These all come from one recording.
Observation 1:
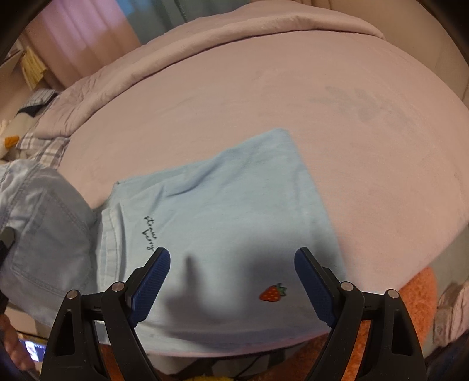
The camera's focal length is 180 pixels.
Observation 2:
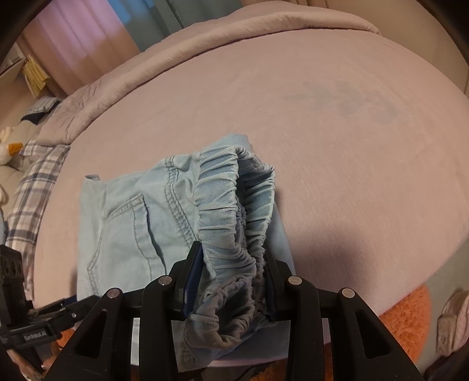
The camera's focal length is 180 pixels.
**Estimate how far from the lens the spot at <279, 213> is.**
135 millimetres

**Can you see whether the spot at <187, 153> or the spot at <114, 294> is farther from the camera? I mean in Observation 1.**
The spot at <187, 153>

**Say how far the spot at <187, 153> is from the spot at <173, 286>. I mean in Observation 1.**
158 millimetres

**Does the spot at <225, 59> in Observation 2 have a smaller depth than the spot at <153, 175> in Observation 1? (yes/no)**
No

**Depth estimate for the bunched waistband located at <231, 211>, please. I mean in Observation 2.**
95 millimetres

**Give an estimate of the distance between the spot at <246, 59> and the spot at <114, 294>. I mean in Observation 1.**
471 millimetres

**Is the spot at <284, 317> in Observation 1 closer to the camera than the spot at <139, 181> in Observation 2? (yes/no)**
Yes

